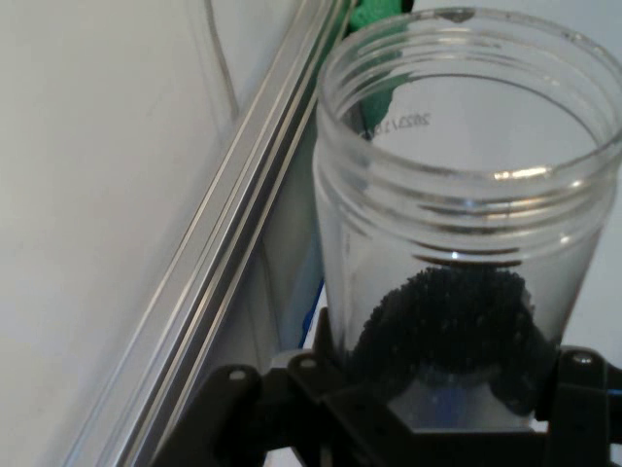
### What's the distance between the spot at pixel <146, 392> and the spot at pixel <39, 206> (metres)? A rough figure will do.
0.18 m

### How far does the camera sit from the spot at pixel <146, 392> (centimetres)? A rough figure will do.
49 cm

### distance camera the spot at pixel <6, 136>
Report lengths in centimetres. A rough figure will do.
45 cm

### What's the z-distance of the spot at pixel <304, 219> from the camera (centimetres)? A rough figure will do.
88 cm

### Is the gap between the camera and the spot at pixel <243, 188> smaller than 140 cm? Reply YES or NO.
YES

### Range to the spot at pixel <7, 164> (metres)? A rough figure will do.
0.45 m

